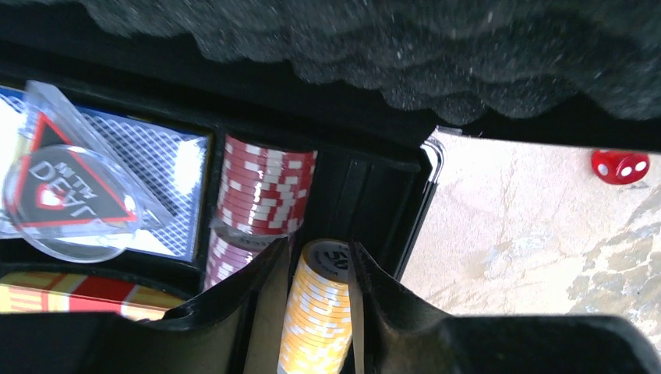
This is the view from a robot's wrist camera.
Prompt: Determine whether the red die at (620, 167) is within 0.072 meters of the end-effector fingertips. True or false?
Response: False.

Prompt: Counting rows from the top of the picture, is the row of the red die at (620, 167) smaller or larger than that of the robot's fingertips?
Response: Smaller.

